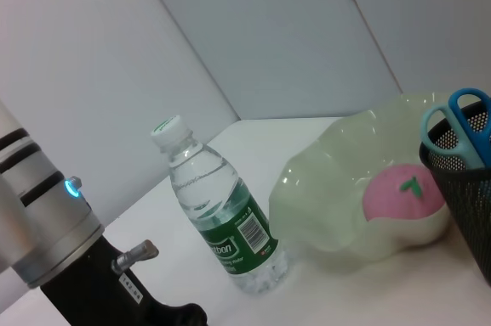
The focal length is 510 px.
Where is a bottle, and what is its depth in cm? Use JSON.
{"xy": [219, 207], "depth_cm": 44.4}
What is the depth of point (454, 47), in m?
0.523
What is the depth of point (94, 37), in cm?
86.6
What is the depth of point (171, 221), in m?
0.738
